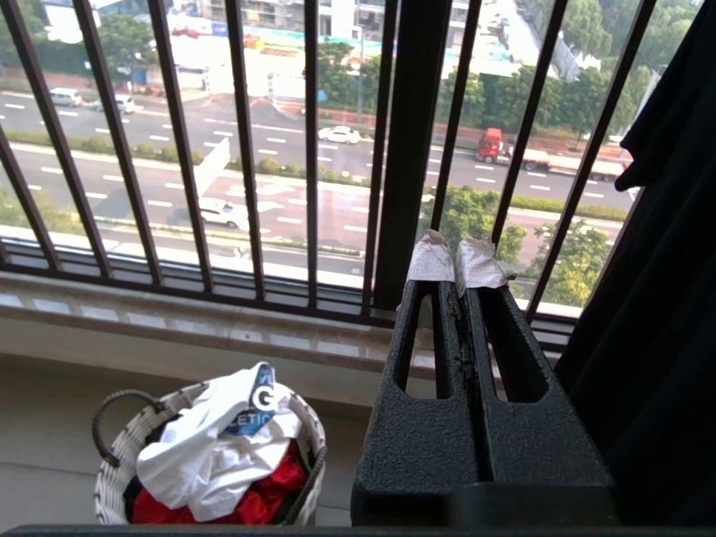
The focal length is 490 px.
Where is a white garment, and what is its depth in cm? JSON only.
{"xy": [198, 467], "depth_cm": 75.5}
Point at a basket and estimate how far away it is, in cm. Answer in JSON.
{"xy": [119, 457], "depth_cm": 86.6}
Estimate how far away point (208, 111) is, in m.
0.929
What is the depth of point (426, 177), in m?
0.987
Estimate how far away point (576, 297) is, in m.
1.195
